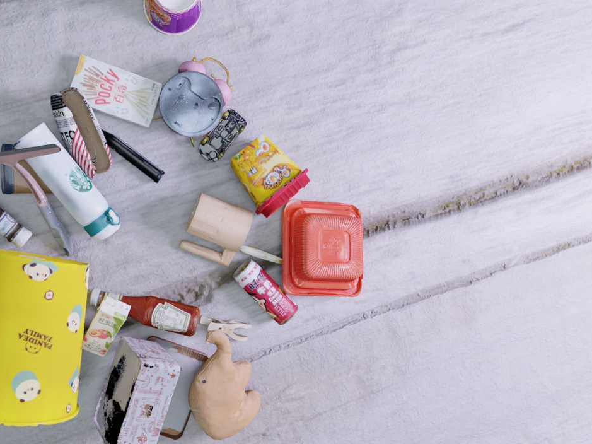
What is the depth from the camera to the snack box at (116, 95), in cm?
105.9
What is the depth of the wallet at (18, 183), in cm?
104.9
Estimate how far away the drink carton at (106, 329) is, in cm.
105.3
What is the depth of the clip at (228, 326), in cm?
111.8
